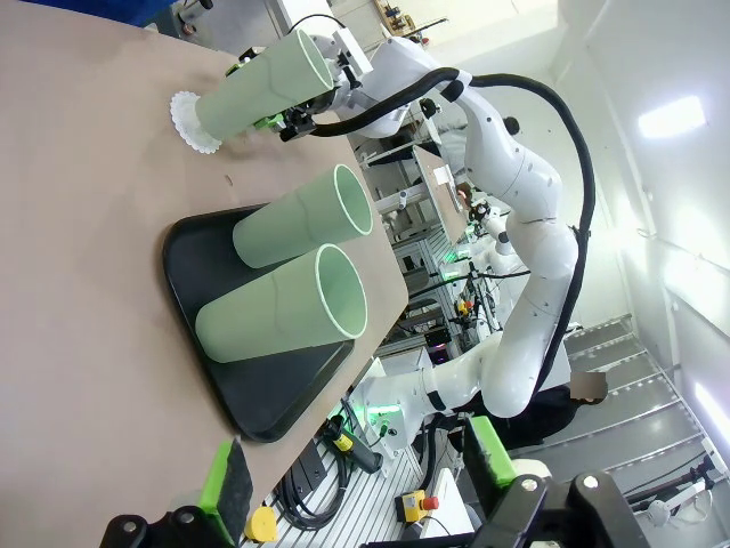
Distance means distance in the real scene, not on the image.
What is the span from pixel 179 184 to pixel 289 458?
33.8cm

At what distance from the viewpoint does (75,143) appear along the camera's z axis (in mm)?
289

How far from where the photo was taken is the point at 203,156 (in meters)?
0.454

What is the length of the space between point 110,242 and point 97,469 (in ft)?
0.628

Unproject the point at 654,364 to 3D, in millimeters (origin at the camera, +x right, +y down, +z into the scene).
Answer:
(3174, 937, 3705)

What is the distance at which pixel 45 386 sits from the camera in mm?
226

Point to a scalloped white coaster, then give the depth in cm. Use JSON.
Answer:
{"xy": [188, 120], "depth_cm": 43.8}

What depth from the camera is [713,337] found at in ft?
8.782

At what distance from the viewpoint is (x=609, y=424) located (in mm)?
3393

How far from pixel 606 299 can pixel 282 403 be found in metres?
4.757

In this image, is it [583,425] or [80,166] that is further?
[583,425]

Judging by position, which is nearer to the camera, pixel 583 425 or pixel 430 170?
pixel 430 170

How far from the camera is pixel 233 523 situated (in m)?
0.095

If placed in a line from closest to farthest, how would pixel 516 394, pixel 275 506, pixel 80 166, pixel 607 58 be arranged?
pixel 80 166
pixel 275 506
pixel 516 394
pixel 607 58

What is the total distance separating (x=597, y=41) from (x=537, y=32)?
587mm

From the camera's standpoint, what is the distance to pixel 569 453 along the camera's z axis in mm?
3347

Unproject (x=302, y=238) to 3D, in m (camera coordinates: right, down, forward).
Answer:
(-0.069, -0.045, 0.442)

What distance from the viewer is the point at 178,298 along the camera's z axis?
36.3 cm
